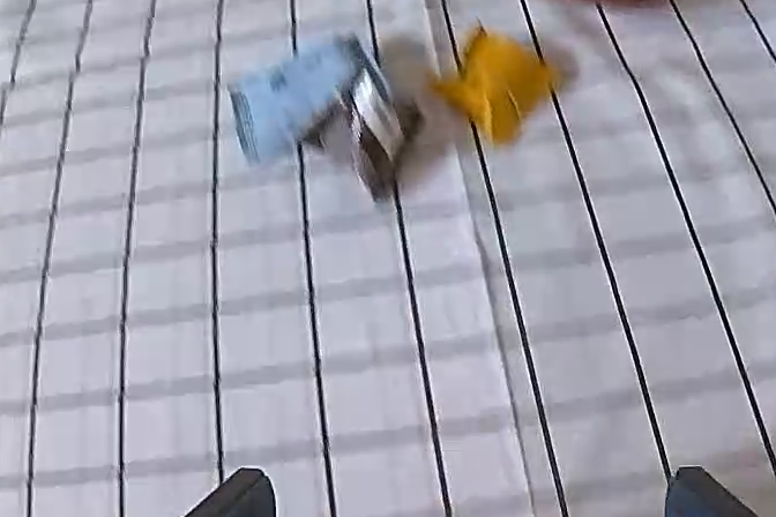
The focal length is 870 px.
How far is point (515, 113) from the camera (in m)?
0.46
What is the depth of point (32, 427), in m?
0.37
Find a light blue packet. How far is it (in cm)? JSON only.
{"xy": [296, 98], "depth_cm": 45.1}
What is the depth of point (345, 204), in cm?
43.1
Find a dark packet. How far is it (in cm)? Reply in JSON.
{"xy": [383, 139], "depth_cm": 41.6}
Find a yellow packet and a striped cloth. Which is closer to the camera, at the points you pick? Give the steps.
Yellow packet: pixel (499, 80), depth ≈ 44.8 cm
Striped cloth: pixel (364, 342), depth ≈ 39.0 cm
Depths: 39.0 < 44.8
Answer: striped cloth
